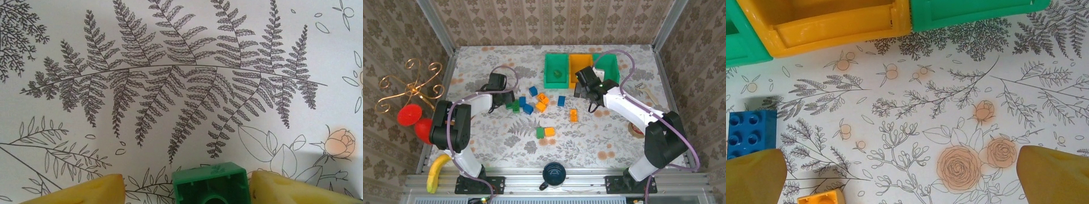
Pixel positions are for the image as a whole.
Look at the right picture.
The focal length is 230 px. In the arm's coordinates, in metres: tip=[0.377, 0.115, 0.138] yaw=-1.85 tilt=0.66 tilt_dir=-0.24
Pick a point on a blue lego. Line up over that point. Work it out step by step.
Blue lego: pixel (753, 134)
Going straight down, the gripper lands at: (904, 139)
Gap right in the picture: about -0.125 m
Gap up in the picture: about 0.008 m
Picture right, in the arm's axes = (cos(yaw), sin(yaw)) = (cos(-1.85), sin(-1.85)) = (-0.276, -0.961)
Picture up, in the arm's axes = (-sin(yaw), cos(yaw)) = (0.961, -0.276)
Move = gap right * picture right + gap up * picture up = -0.125 * (-0.276, -0.961) + 0.008 * (0.961, -0.276) = (0.042, 0.118) m
Target = tip + move = (0.377, 0.115) + (0.042, 0.118) = (0.419, 0.233) m
Distance to move = sqrt(0.042^2 + 0.118^2) = 0.125 m
Already lined up (within 0.02 m)? 0.125 >= 0.02, so no
